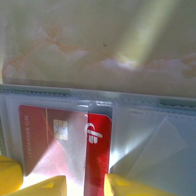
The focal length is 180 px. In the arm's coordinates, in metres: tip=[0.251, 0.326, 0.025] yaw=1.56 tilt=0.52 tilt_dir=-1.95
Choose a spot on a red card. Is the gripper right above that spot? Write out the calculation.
Red card: pixel (98, 140)
Going straight down, the gripper lands at: (90, 178)
Offset right in the picture ~ 0.005 m
Offset up in the picture ~ 0.023 m
Picture right, in the arm's axes = (cos(yaw), sin(yaw)) = (cos(1.56), sin(1.56)) = (0.011, 1.000)
Picture up, in the arm's axes = (-sin(yaw), cos(yaw)) = (-1.000, 0.011)
Move = offset right * picture right + offset up * picture up = 0.005 * (0.011, 1.000) + 0.023 * (-1.000, 0.011) = (-0.023, 0.005) m
New position = tip + move = (0.251, 0.326) + (-0.023, 0.005) = (0.228, 0.331) m
Length of the move = sqrt((-0.023)**2 + 0.005**2) = 0.024 m
Lined up (within 0.02 m)? 0.024 >= 0.02, so no
